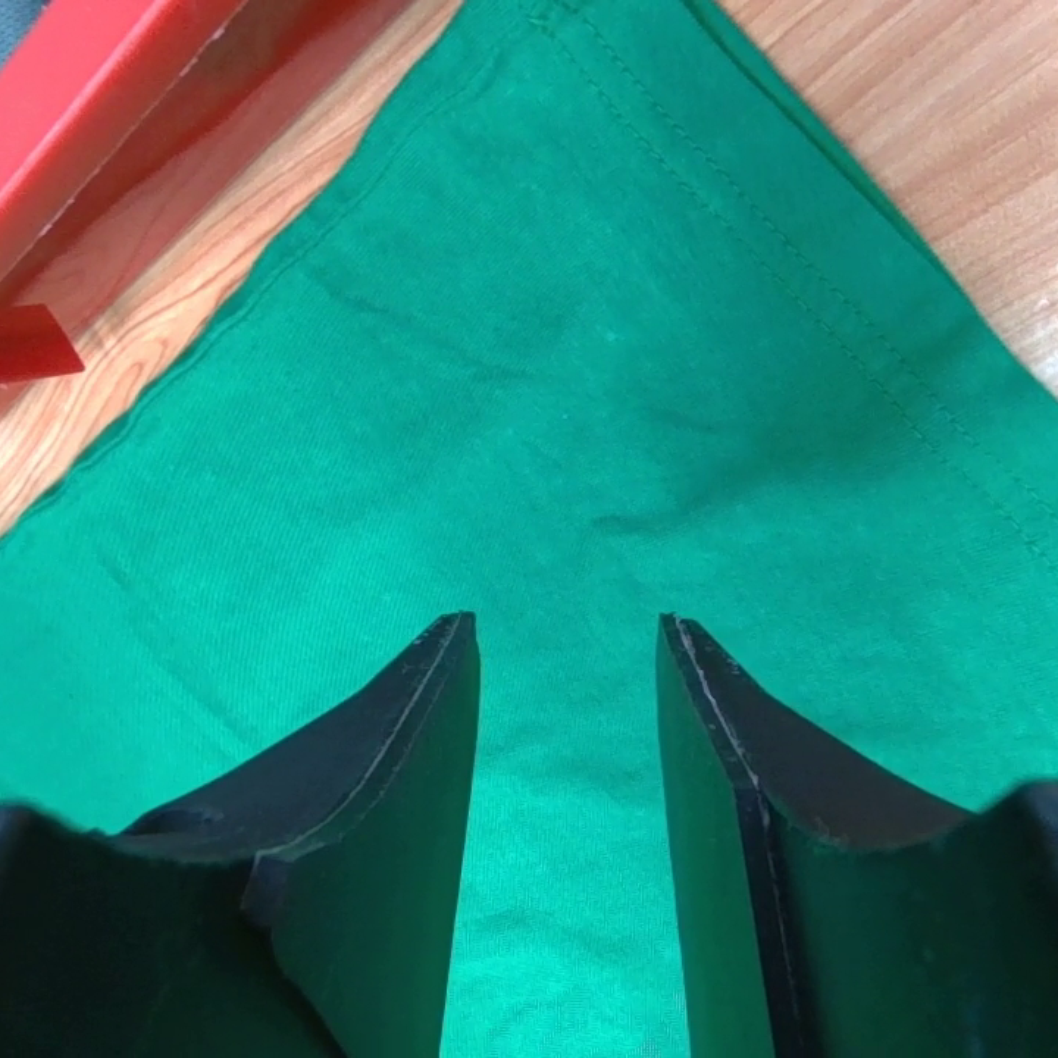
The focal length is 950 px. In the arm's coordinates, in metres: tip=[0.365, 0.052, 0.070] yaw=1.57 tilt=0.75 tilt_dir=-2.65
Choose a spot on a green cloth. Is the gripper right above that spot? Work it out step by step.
Green cloth: at (601, 384)
Going straight down, the gripper lands at: (671, 551)
Error right in the image: about -0.015 m
Error up in the image: about 0.034 m
Image right, in the arm's axes = (cos(yaw), sin(yaw)) = (cos(1.57), sin(1.57)) = (0.001, 1.000)
Image up, in the arm's axes = (-sin(yaw), cos(yaw)) = (-1.000, 0.001)
Move = error right * image right + error up * image up = -0.015 * (0.001, 1.000) + 0.034 * (-1.000, 0.001) = (-0.034, -0.015) m
Target = tip + move = (0.365, 0.052) + (-0.034, -0.015) = (0.331, 0.037) m
Distance to move = sqrt((-0.034)^2 + (-0.015)^2) = 0.037 m
Lined up (within 0.02 m)? 0.037 >= 0.02, so no
